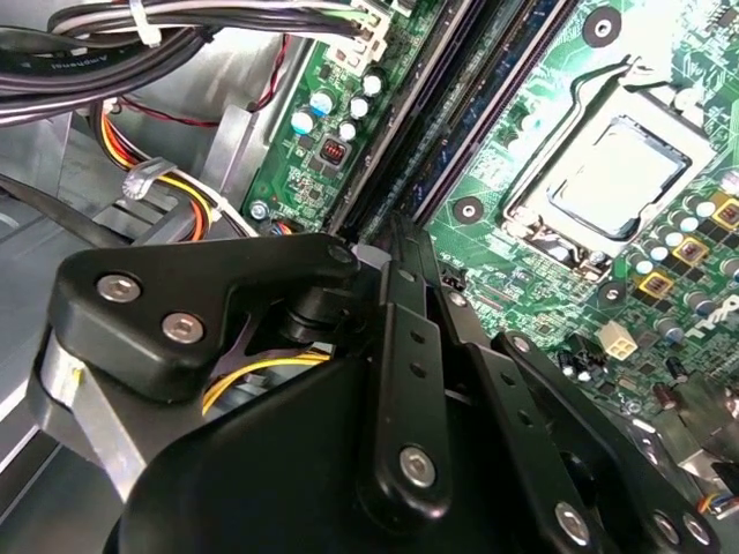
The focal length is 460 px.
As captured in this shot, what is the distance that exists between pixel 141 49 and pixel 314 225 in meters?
0.093

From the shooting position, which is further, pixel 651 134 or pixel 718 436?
pixel 718 436

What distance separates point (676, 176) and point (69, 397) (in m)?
0.192

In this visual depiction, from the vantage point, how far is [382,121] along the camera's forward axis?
6.16 inches

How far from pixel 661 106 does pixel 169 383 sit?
0.563 feet

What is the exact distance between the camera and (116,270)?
7.5cm

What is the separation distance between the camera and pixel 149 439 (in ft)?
0.211

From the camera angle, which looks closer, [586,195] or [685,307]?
[586,195]

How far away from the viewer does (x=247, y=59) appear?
17.5cm

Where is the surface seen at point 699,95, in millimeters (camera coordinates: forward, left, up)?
(154, -113, 61)

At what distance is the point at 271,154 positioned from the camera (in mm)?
178

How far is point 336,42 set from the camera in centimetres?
12.6

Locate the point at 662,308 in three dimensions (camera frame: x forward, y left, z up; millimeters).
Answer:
(199, -129, -16)

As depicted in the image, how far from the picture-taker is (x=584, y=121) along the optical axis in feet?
0.522

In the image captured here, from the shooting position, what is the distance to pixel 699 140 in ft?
0.518

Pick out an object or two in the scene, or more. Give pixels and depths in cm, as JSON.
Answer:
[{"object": "processor socket", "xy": [611, 162], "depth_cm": 16.4}]

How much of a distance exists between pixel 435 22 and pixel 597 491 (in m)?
0.140

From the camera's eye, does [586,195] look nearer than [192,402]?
No
